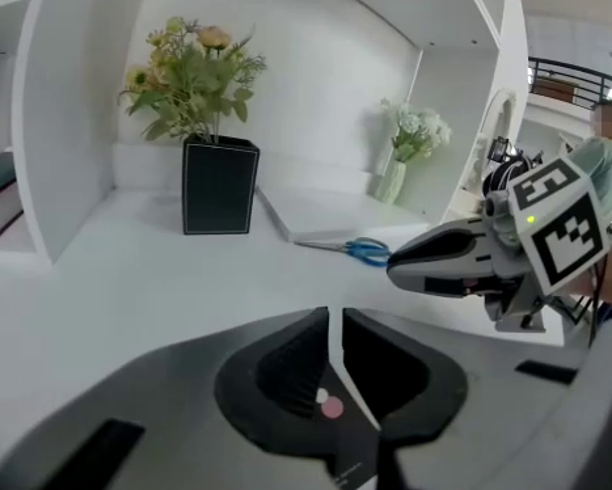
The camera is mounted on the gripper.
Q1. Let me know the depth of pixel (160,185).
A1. 0.328 m

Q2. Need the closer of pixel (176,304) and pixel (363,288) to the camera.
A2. pixel (176,304)

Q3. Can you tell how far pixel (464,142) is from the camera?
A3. 0.341 m

